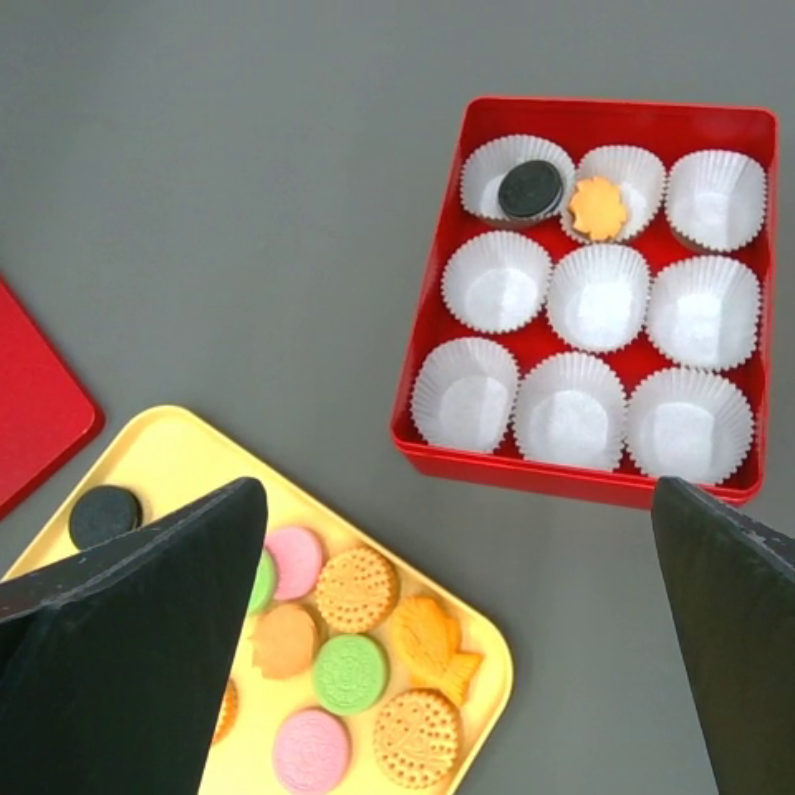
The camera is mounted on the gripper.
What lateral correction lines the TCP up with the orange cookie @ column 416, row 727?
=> Close to 2.7 cm to the left.
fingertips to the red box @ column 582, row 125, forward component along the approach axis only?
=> About 35.2 cm, forward only.
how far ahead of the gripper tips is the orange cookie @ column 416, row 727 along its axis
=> Roughly 0.9 cm.
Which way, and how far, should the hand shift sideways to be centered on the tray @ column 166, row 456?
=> It's 20.4 cm to the left.
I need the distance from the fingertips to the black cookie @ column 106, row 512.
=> 35.9 cm in a straight line.
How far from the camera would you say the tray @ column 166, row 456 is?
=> Somewhere near 43.7 cm.
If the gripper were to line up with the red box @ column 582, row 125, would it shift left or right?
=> Easy: right.
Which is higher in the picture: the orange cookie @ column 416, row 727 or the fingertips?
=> The fingertips are higher in the picture.
